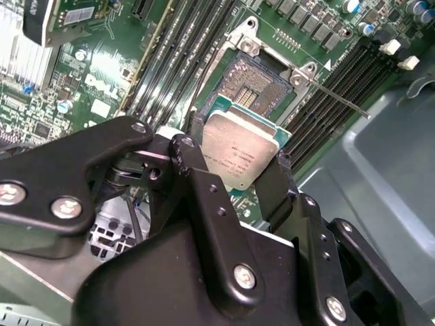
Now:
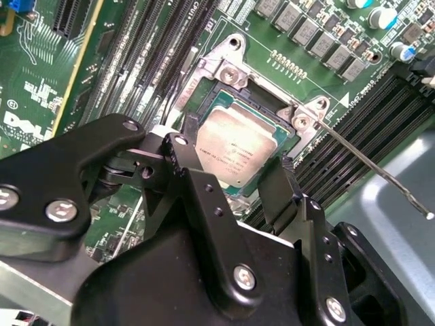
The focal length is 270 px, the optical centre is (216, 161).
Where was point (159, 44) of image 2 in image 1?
[200, 24]
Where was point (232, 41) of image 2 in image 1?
[249, 22]
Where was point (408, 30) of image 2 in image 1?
[368, 14]
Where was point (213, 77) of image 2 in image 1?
[236, 47]
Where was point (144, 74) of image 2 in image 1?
[188, 46]
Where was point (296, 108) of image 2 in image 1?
[293, 70]
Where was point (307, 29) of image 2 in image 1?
[300, 13]
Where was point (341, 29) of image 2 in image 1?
[323, 13]
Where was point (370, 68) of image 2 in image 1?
[345, 41]
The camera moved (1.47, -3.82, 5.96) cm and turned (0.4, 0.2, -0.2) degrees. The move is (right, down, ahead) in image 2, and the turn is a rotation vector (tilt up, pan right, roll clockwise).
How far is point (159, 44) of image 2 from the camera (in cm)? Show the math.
Match in image 1: (200, 24)
Lens distortion: small
Corrected for the turn = (200, 24) rotated by (-0.4, -0.2, 0.2) degrees = (200, 26)
Parallax in x = 200 - 159 = 41 px
Pixels from centre = 200 - 216 = -16 px
Depth = (focal length * move right - pixels from centre * move ahead) / parallax = (270 * 1.47 - (-16) * 5.96) / 41 = (396.9 - (-95.36)) / 41 = 492.26 / 41 = 12.0 cm
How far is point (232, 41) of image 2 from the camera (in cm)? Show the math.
Match in image 1: (249, 22)
Lens distortion: small
Corrected for the turn = (249, 22) rotated by (-0.4, -0.2, 0.2) degrees = (248, 25)
Parallax in x = 248 - 232 = 16 px
Pixels from centre = 248 - 216 = 32 px
Depth = (focal length * move right - pixels from centre * move ahead) / parallax = (270 * 1.47 - 32 * 5.96) / 16 = (396.9 - 190.72) / 16 = 206.18 / 16 = 12.9 cm
